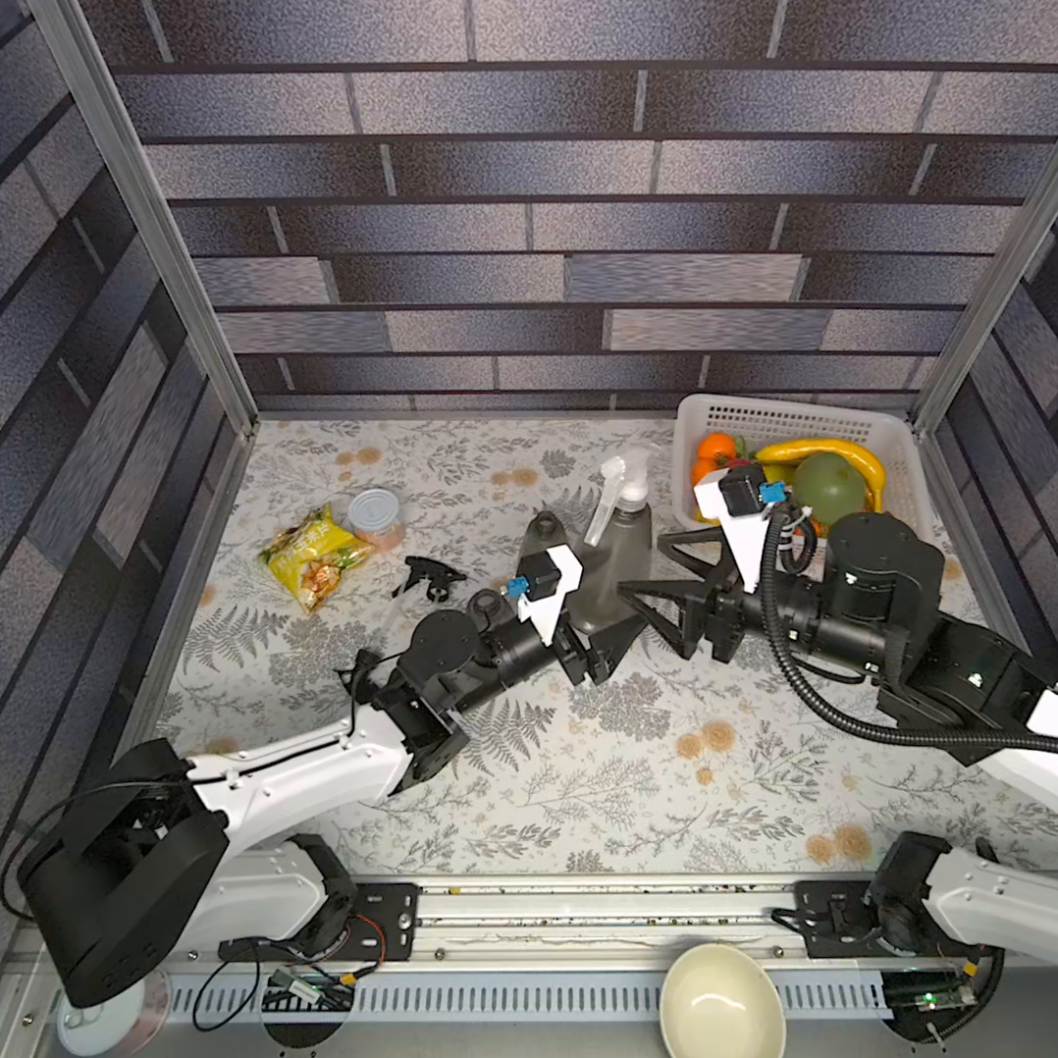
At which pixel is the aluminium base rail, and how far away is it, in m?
(761, 917), 0.771 m
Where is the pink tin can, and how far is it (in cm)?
(373, 514), 102.9 cm
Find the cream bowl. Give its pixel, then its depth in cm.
(719, 1002), 70.4 cm
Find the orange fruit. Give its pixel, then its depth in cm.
(711, 446), 112.8 cm
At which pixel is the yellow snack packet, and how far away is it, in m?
(311, 556), 1.006 m
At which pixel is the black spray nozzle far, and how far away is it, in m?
(419, 568), 1.023 m
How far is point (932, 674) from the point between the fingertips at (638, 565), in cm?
23.8
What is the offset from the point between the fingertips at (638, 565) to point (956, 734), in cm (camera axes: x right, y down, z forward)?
18.6, 9.0, -16.2
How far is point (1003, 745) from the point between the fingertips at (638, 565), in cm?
28.7
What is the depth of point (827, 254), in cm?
104.8
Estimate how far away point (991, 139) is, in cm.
91.5
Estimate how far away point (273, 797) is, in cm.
48.6
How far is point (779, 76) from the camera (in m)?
0.865
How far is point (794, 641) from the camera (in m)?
0.536
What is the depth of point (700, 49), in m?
0.843
